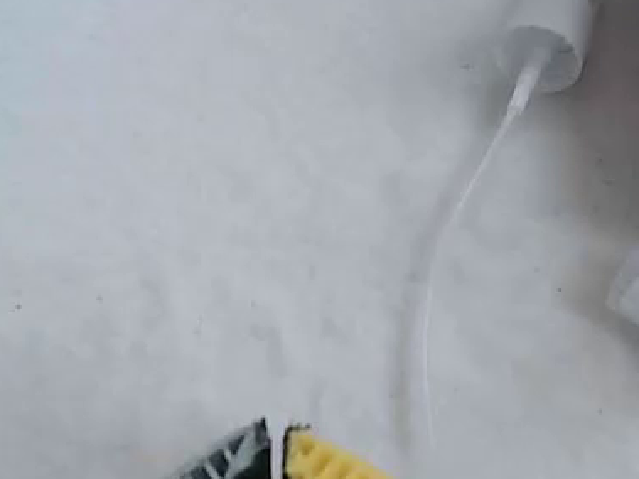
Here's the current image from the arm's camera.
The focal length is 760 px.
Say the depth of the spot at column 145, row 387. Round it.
0.20 m

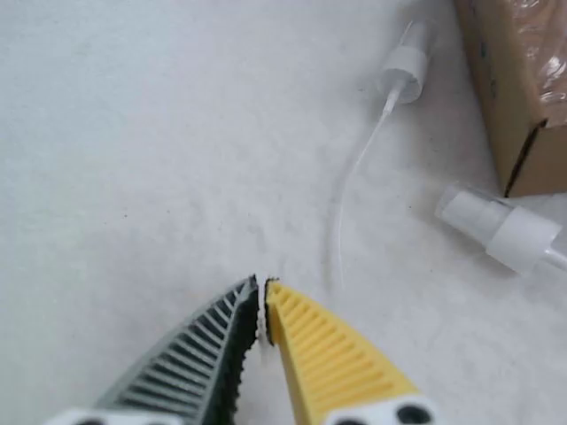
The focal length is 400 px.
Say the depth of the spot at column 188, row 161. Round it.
0.23 m

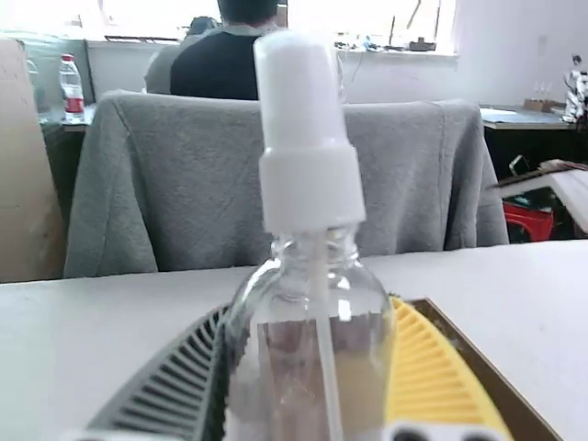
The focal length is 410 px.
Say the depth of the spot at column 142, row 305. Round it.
0.43 m

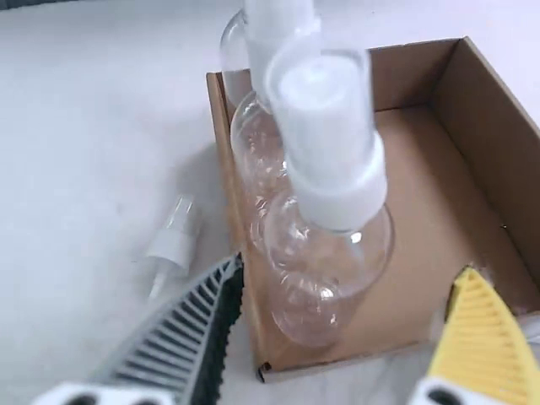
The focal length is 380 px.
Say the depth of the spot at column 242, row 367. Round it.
0.18 m

